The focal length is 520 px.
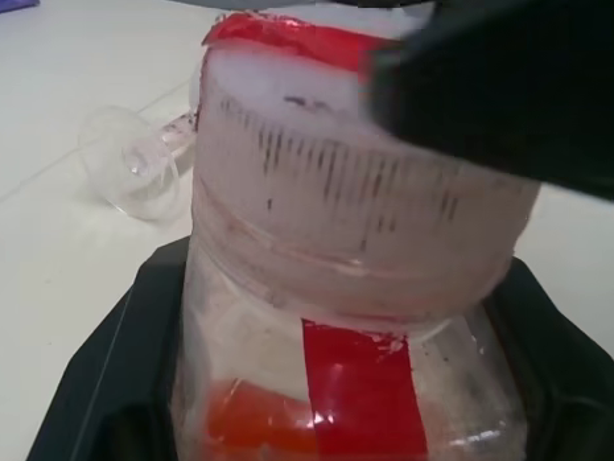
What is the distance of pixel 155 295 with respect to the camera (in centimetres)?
7.0

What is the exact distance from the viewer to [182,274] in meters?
0.074

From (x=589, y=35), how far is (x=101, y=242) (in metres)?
0.263

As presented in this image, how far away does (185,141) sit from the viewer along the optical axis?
0.346 meters

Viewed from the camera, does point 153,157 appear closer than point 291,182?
No

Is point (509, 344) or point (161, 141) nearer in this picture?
point (509, 344)

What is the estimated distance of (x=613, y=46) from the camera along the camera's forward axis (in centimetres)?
4.9

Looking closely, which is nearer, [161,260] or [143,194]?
[161,260]

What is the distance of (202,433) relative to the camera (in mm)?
64

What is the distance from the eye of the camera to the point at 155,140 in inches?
13.76

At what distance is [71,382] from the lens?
0.204 ft

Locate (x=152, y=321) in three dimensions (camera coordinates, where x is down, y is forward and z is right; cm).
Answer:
(1.2, 6.6, -2.0)

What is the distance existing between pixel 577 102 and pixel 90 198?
0.959 feet

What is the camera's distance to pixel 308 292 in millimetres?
62

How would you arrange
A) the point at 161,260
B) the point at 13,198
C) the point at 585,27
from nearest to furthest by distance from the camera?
the point at 585,27
the point at 161,260
the point at 13,198

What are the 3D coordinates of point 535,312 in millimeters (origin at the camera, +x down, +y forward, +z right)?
(11, 70, 30)

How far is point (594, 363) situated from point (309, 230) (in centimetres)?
3.9

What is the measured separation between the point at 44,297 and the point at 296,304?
0.697 feet

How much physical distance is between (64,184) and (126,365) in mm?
282

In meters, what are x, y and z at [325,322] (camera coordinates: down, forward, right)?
(0.011, 0.065, 0.002)

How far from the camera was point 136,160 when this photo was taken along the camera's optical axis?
333mm

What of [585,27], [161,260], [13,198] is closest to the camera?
[585,27]

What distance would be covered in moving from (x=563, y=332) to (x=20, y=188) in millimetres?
313
